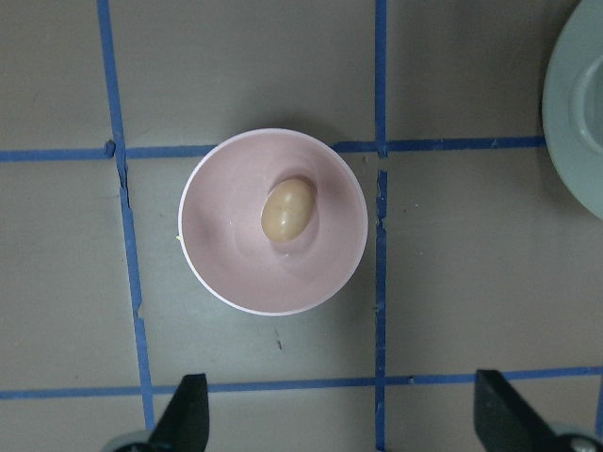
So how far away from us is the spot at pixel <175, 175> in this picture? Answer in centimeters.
About 40.3 centimeters
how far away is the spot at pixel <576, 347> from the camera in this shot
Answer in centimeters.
About 45.2 centimeters
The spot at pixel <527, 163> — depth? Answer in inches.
About 16.1 inches
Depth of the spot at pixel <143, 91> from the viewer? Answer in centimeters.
About 38.6 centimeters
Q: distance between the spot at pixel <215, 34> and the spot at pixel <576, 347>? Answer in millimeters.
About 469 millimeters
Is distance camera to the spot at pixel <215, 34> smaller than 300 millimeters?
No
